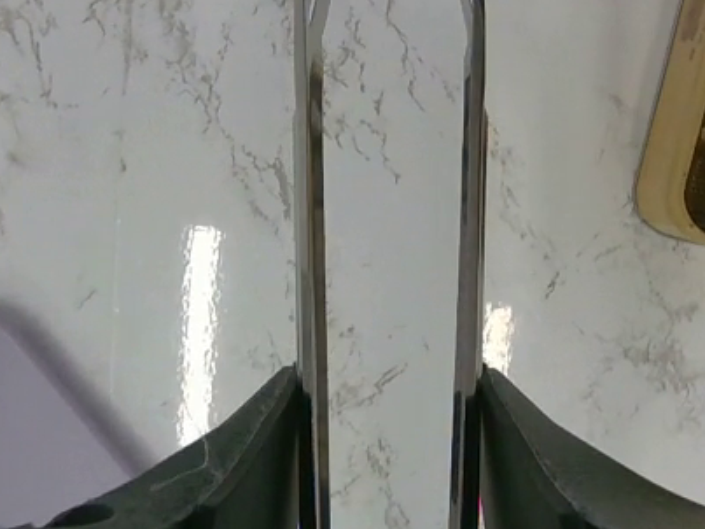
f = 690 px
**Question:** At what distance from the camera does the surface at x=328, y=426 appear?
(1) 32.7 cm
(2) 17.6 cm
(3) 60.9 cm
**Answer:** 1

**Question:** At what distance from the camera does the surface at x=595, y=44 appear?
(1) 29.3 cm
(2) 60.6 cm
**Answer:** 1

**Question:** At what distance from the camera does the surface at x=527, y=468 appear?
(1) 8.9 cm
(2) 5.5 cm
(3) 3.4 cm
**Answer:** 1

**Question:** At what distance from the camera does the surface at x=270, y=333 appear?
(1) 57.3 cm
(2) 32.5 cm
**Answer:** 2

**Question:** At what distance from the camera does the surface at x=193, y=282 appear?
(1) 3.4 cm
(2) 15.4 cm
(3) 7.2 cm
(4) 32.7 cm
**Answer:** 4

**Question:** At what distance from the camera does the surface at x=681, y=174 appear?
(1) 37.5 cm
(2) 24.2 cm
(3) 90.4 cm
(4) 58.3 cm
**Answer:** 2

